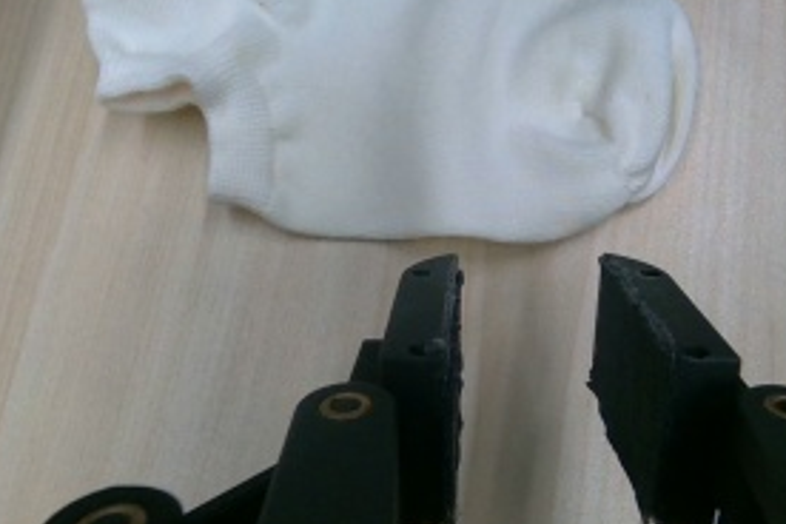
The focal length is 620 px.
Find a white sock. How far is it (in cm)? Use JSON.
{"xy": [439, 86], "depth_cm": 15.6}
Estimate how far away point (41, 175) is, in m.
0.15
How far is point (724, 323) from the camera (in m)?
0.14
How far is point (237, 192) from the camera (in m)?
0.15
